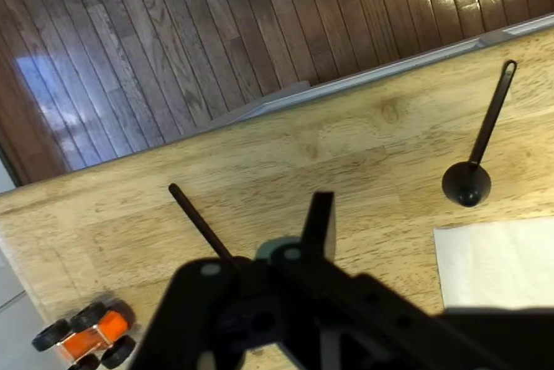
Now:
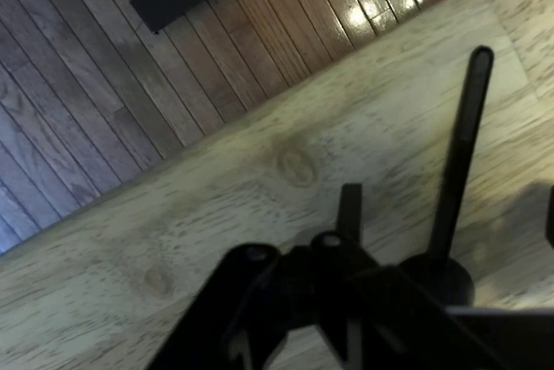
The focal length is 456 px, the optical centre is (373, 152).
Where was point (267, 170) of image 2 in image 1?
[375, 111]
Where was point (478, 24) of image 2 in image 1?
[493, 65]
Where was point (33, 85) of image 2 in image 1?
[175, 4]
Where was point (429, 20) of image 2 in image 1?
[470, 58]
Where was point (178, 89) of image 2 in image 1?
[285, 32]
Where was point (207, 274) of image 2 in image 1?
[334, 153]
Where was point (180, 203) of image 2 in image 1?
[331, 116]
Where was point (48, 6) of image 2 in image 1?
out of view
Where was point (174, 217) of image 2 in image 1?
[327, 122]
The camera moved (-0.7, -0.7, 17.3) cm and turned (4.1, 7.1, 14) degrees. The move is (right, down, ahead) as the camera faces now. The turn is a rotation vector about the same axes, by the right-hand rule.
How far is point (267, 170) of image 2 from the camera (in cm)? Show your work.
Match in image 1: (375, 111)
Lens distortion: small
Corrected for the turn = (375, 111) rotated by (-4.1, -7.1, -14) degrees = (313, 151)
Shift in x = 313 - 267 = 46 px
Pixels from centre = 313 - 373 = -60 px
Depth = (focal length * move right - pixels from centre * move ahead) / shift = (456 * (-0.7) - (-60) * 17.3) / 46 = (-319.2 - (-1038)) / 46 = 718.8 / 46 = 15.6 cm
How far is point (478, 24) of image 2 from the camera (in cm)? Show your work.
Match in image 1: (493, 65)
Lens distortion: small
Corrected for the turn = (493, 65) rotated by (-4.1, -7.1, -14) degrees = (414, 81)
Shift in x = 414 - 478 = -64 px
Pixels from centre = 414 - 373 = 41 px
Depth = (focal length * move right - pixels from centre * move ahead) / shift = (456 * (-0.7) - 41 * 17.3) / (-64) = (-319.2 - 709.3) / (-64) = -1028.5 / (-64) = 16.1 cm
